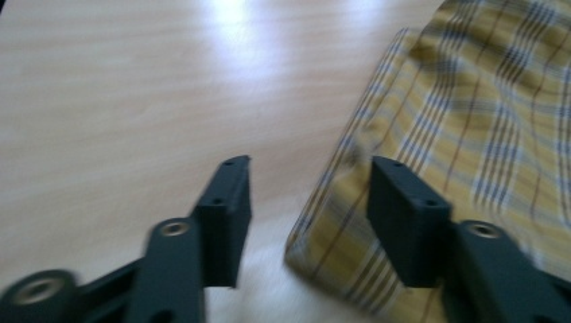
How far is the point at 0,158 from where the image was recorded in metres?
0.169

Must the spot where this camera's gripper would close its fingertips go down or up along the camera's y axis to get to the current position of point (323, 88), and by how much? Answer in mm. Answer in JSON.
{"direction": "up", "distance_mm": 65}

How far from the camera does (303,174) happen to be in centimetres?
17.8

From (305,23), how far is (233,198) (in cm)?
26.1

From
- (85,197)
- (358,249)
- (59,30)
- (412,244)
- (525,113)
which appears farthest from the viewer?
(59,30)

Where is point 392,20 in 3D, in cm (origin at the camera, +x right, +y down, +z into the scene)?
(11.3, -14.9, 30.8)

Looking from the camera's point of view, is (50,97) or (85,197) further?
(50,97)

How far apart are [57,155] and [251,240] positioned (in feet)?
0.421

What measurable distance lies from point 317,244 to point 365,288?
29 millimetres

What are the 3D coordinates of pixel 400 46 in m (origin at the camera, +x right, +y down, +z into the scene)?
(0.103, -0.103, 0.260)

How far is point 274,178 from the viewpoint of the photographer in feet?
0.572

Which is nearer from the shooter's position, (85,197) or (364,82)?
(85,197)

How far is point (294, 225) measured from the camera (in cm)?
15.6

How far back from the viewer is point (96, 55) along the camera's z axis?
0.769 feet

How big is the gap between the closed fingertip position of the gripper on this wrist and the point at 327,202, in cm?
3.4

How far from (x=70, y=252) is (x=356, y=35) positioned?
27.9 centimetres

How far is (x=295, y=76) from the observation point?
0.236m

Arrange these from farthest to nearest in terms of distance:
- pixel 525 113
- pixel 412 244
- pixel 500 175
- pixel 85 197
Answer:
pixel 525 113 → pixel 500 175 → pixel 85 197 → pixel 412 244

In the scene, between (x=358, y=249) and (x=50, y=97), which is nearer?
(x=358, y=249)

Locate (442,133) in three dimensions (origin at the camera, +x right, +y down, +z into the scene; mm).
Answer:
(110, -20, 205)

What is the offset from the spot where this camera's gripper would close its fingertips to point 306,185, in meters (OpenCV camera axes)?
(0.003, 0.006, 0.060)

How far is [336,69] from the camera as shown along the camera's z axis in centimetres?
24.6

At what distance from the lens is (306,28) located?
284 mm

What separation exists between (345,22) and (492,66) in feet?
0.458

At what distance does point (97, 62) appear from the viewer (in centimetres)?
22.9

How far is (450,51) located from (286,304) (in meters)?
0.237

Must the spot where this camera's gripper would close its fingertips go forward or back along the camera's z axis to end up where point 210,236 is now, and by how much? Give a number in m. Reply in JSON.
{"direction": "back", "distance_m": 0.041}
